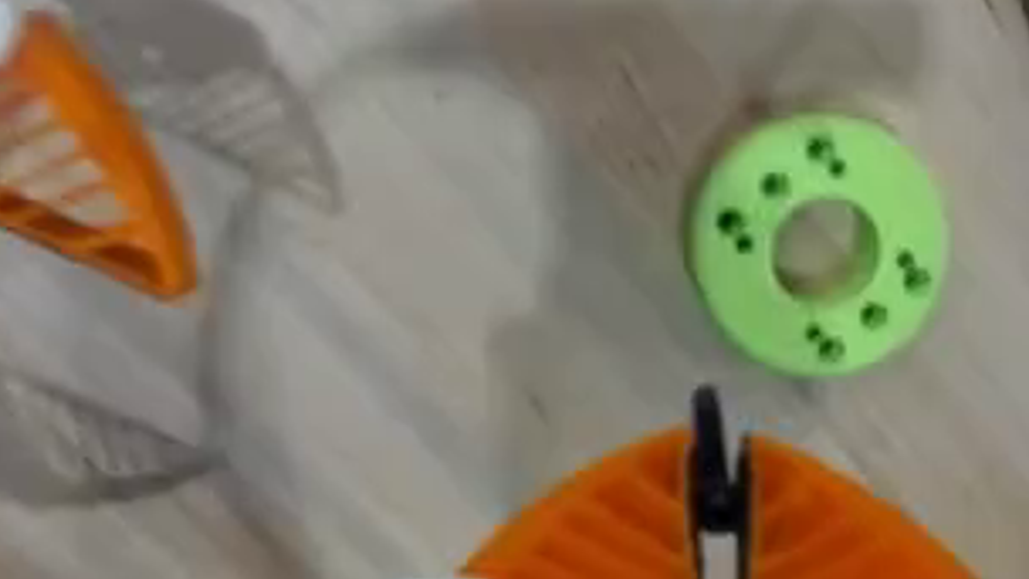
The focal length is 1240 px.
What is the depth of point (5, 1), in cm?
22.0
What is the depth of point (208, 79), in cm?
39.5
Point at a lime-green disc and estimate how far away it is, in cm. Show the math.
Position in the image: (814, 157)
Edge pixels: (817, 113), (817, 374)
Size in pixels = 374 - 113 = 261 px
Physical size: about 8.9 cm
Distance = focal length * physical size / size in pixels = 1240 * 8.9 / 261 = 42.3 cm
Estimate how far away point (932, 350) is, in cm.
46.0
